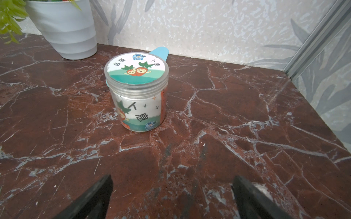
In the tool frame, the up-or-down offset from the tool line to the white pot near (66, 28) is 0.116 m up.
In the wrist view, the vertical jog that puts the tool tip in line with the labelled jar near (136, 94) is 0.037 m up.
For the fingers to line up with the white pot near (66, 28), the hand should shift 0.222 m left.
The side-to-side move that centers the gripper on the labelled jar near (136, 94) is 0.039 m left.
